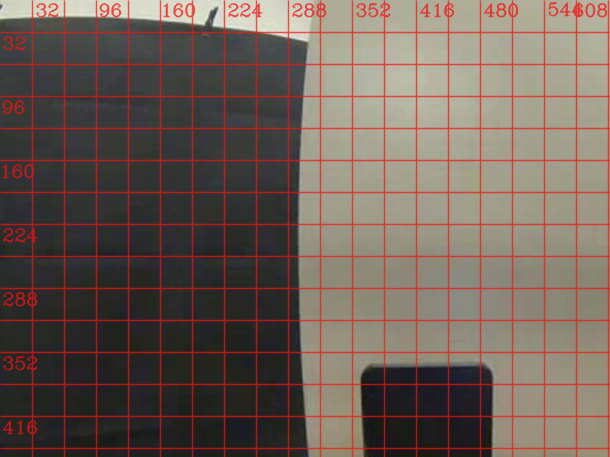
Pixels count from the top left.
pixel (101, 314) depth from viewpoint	24 inches.
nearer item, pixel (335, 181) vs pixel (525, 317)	Pixel (525, 317).
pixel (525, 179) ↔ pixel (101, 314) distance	23 inches.
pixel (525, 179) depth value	7 inches.
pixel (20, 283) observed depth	23 inches.
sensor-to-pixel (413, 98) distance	8 inches.
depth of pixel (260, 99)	32 inches.
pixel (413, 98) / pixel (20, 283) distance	23 inches.
